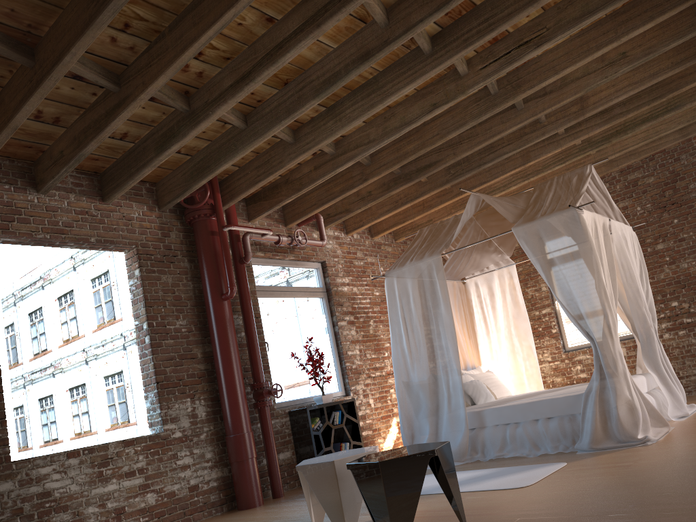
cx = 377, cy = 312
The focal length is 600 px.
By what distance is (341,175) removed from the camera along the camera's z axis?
22.7 feet

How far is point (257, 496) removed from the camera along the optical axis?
5.83 metres

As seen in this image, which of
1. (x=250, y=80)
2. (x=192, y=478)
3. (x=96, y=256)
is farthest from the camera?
(x=96, y=256)

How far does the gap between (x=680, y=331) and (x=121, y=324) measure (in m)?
23.2

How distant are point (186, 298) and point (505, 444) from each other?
11.4 feet

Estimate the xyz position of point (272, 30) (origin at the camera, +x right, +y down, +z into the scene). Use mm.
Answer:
(-746, -1980, 4209)

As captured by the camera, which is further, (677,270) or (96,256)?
(96,256)

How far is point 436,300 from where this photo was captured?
6219 millimetres

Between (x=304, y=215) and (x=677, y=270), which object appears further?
(x=677, y=270)

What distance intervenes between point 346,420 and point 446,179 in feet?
10.5

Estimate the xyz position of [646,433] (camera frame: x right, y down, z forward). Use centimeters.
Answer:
(228, 102, 509)

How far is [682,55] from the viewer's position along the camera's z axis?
5.81 metres

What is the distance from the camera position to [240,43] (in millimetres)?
4316

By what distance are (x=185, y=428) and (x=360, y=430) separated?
223 cm

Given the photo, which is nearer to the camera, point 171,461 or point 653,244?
point 171,461

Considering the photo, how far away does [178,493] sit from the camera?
5.53 m

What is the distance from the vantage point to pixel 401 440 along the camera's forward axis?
27.2 ft

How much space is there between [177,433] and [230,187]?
2562mm

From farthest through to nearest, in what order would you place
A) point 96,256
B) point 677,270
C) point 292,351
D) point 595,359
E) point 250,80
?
point 96,256, point 677,270, point 292,351, point 595,359, point 250,80

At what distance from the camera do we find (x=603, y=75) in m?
5.69

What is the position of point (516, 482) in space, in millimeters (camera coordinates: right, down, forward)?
(1015, 1237, 4377)

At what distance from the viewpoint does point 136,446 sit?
5328 millimetres

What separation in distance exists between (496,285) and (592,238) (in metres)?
2.55
